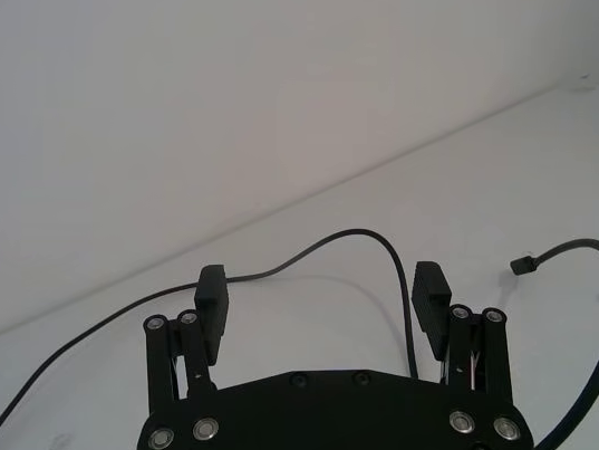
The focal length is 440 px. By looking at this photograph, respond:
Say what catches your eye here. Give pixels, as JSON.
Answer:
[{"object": "data cable", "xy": [340, 233]}]

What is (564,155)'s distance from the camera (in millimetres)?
576

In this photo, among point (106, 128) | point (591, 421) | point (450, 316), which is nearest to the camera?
point (450, 316)

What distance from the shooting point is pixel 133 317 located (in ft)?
1.449

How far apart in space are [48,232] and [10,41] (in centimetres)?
17.7

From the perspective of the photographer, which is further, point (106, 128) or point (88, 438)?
point (106, 128)

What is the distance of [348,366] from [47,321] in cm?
33.3

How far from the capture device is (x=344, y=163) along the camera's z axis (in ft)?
1.985

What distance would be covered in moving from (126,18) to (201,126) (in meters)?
0.124

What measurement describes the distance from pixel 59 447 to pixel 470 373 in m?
0.312

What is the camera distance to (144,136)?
1.501 ft

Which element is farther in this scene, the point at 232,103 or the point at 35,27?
the point at 232,103

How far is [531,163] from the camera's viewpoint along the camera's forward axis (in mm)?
571

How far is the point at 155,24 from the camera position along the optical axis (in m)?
0.427

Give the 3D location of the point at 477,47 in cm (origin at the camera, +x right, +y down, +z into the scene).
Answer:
(26.9, -26.7, 66.0)

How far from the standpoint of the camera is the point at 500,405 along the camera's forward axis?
10.9 centimetres

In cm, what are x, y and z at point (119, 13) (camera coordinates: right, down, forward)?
(-16.6, -19.5, 40.9)

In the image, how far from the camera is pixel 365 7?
536 mm
